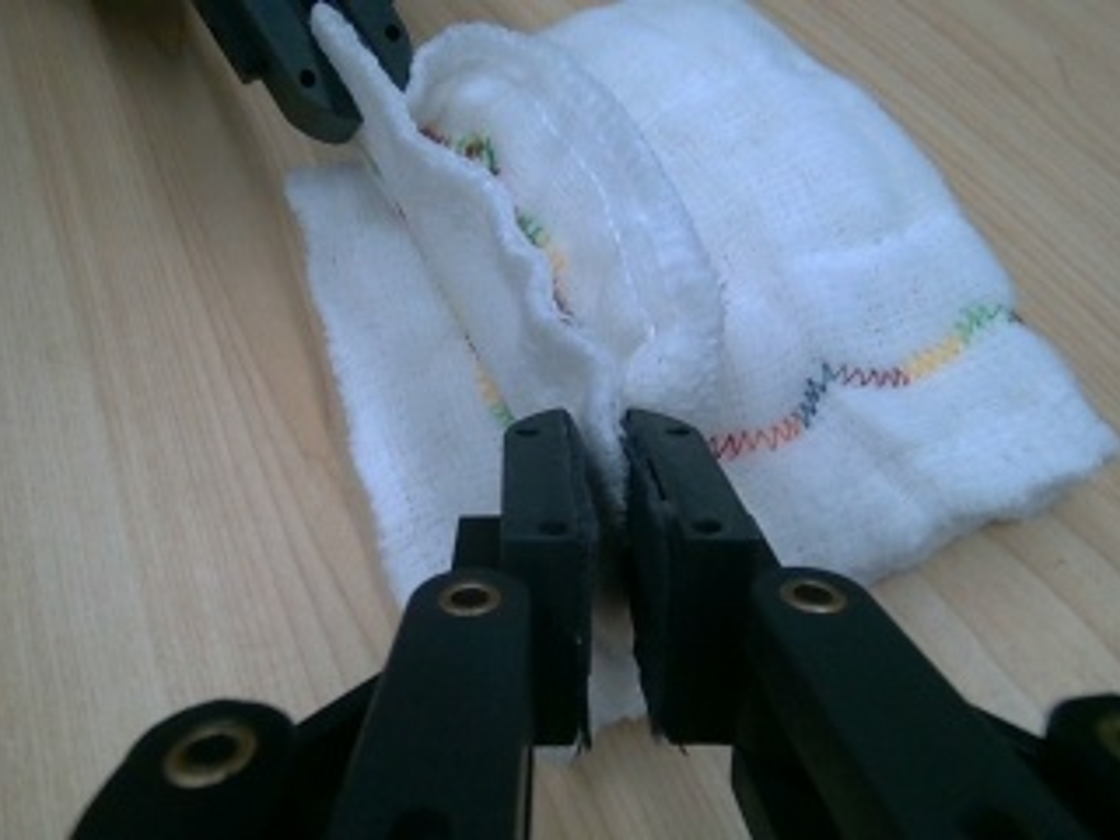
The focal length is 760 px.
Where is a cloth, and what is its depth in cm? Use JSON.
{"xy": [642, 222], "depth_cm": 11.6}
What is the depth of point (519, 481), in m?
0.09
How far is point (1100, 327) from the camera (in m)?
0.17
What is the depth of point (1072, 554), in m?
0.14
